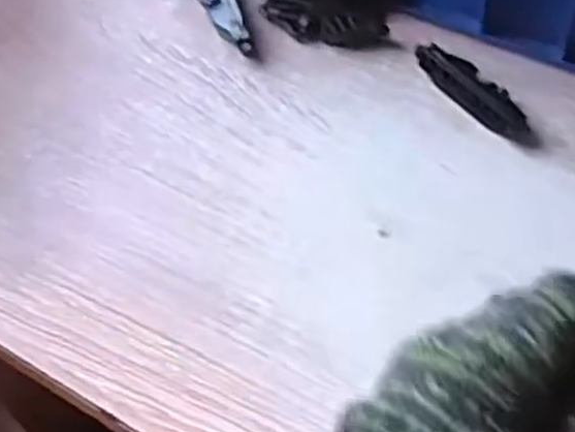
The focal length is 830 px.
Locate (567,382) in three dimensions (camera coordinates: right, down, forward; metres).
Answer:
(0.098, 0.058, 0.296)

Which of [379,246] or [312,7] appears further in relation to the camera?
[312,7]

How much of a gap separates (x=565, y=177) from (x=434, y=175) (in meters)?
0.069

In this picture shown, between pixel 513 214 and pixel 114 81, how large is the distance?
0.247 meters

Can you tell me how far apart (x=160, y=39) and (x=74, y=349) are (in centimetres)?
20.9

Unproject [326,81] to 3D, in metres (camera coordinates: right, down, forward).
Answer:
(0.023, -0.081, 0.486)

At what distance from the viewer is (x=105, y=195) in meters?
0.448

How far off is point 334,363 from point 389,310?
3.8 cm

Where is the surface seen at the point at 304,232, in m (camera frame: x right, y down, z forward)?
(0.009, 0.007, 0.432)

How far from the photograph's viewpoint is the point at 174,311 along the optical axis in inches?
16.25

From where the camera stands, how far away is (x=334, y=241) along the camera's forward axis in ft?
1.404

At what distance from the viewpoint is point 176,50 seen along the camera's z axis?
50.9 cm

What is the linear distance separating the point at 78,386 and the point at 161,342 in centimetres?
4.3

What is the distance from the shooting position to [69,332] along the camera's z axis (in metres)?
0.409

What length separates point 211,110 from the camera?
0.478m

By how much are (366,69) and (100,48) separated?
170 mm

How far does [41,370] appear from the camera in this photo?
39.9cm

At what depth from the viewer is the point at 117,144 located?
0.469 meters

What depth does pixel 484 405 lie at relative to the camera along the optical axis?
28.7 centimetres
